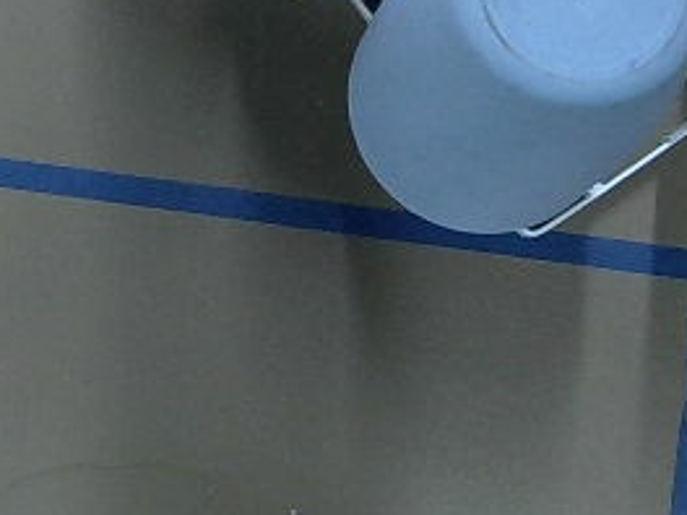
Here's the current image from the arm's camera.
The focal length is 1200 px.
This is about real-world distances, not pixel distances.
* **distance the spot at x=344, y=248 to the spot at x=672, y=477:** 5 inches.
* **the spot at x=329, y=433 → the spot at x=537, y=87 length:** 8 inches.
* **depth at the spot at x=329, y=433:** 16 inches.
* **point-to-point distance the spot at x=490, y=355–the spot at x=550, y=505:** 2 inches.
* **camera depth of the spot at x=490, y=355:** 16 inches.
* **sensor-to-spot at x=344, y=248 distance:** 16 inches.
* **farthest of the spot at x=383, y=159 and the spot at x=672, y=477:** The spot at x=672, y=477.
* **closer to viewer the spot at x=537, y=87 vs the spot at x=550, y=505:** The spot at x=537, y=87.
